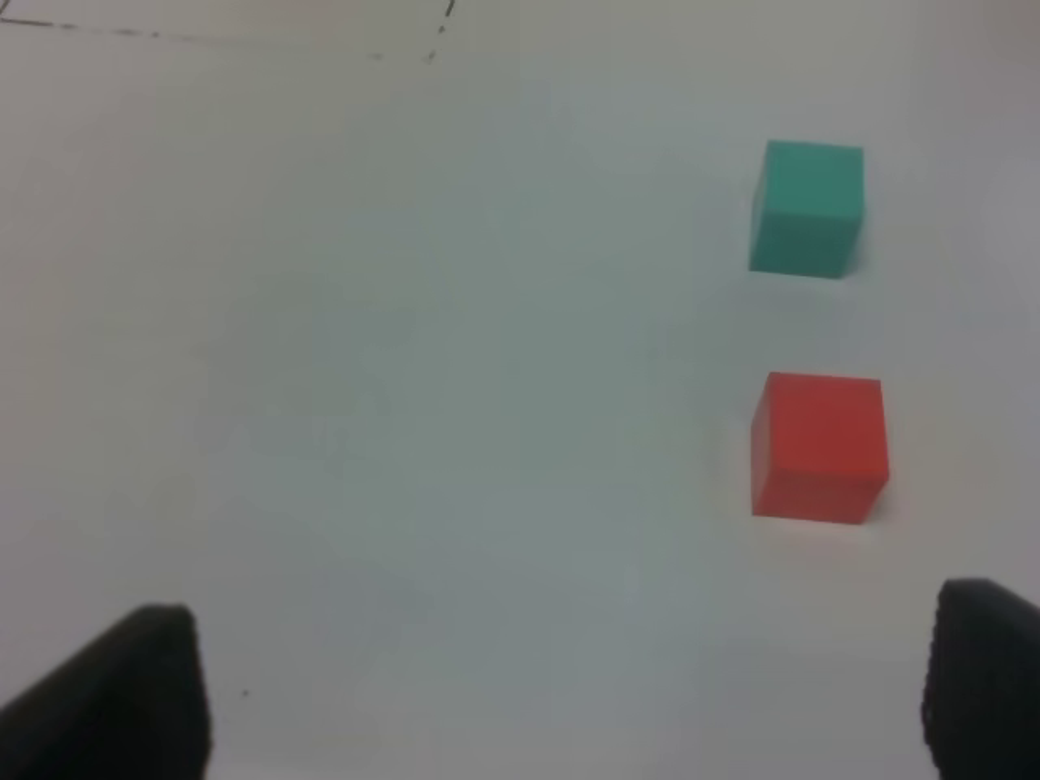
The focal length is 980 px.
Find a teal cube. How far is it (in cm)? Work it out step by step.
Pixel: (810, 199)
Edge pixels: (803, 275), (815, 144)
Span in pixels = √((815 - 803)² + (275 - 144)²) = 132 px
Physical span ≈ 5.4 cm
Depth = focal length × physical span / span in pixels = 980 × 5.4 / 132 = 40.1 cm
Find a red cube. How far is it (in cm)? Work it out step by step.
Pixel: (818, 429)
Edge pixels: (815, 519), (825, 376)
Span in pixels = √((825 - 815)² + (519 - 376)²) = 143 px
Physical span ≈ 5.1 cm
Depth = focal length × physical span / span in pixels = 980 × 5.1 / 143 = 35.0 cm
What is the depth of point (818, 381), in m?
0.350
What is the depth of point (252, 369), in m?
0.395
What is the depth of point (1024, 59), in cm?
48.8
